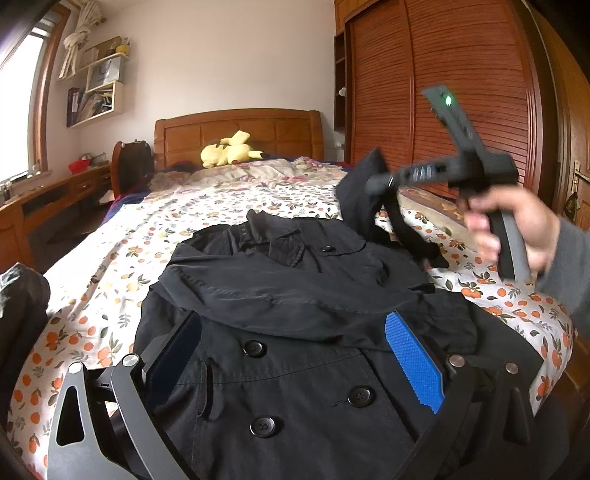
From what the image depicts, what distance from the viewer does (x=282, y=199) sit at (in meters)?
0.905

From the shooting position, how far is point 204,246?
19.14 inches

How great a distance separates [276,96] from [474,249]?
1980 mm

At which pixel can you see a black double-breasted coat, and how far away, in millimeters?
(295, 295), 334 millimeters

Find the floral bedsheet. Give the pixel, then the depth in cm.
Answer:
(122, 243), 49.1 cm

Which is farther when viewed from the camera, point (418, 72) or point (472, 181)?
point (418, 72)

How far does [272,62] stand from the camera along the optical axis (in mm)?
1557

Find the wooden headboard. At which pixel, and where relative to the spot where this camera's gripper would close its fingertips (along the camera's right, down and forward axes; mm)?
[240,127], offset (-455, -1058, 1558)

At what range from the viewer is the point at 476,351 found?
0.187m

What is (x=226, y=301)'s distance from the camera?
31.6 centimetres

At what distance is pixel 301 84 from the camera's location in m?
1.722

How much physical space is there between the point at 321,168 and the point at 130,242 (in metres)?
1.367

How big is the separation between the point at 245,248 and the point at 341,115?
193.6 centimetres

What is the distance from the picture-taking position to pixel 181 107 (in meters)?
1.524

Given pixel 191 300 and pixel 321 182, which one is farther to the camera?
pixel 321 182

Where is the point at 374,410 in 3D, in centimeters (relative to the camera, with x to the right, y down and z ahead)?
(7.4, 14.9, 16.1)

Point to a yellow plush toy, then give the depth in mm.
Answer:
(231,149), 1573 mm

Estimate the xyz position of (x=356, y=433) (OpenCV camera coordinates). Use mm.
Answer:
(53, 158, 141)

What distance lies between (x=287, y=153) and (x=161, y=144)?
111.0 cm

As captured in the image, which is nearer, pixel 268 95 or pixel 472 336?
pixel 472 336

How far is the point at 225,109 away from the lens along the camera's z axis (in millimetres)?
1653

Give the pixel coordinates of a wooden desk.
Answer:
[48,199]
